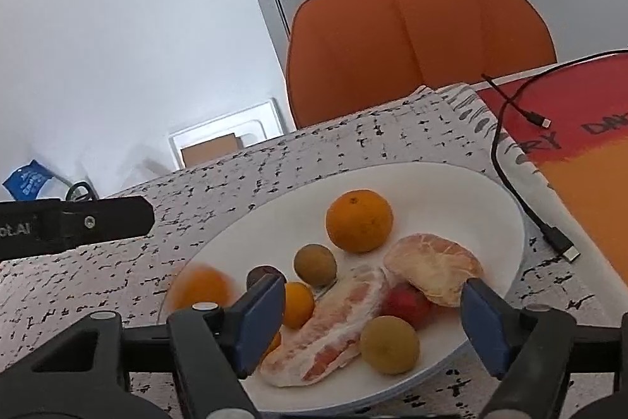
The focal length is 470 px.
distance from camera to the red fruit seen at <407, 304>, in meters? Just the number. 0.216
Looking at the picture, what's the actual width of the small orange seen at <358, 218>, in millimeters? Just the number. 42
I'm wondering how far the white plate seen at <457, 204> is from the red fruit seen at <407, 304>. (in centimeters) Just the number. 8.4
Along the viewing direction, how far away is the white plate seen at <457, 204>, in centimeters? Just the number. 27.9
